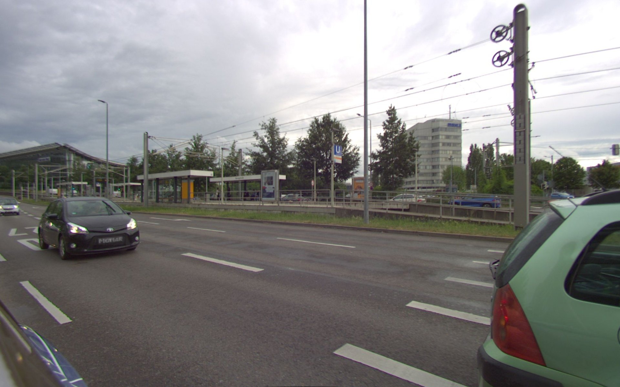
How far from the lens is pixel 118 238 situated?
8241 mm

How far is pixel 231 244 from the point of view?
9.81m

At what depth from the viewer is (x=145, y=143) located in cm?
3052

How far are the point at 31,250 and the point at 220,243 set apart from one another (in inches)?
215

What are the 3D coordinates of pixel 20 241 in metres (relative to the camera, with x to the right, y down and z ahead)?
(-10.26, 1.73, 11.62)

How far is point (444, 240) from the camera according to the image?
385 inches

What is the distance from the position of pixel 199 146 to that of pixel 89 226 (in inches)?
2618

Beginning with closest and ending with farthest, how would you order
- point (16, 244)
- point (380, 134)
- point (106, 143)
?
point (16, 244), point (106, 143), point (380, 134)

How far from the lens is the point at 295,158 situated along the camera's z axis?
54.5 m

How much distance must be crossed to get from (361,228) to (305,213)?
5553mm

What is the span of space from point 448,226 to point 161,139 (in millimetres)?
27966

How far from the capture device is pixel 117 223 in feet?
27.2

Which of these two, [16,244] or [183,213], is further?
[183,213]

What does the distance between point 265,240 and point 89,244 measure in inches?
186

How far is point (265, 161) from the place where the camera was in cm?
5271

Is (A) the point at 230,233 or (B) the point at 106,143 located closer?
(A) the point at 230,233

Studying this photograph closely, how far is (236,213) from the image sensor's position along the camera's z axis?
2030 cm

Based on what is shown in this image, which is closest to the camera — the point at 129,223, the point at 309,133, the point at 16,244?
the point at 129,223

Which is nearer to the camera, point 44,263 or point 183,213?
point 44,263

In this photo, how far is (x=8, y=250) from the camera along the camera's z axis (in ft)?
31.4

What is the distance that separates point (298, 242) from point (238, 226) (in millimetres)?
5707

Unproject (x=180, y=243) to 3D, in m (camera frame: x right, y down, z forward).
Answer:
(-3.92, 1.55, 10.10)

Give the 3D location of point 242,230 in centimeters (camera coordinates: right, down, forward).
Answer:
(-262, 155, 1339)
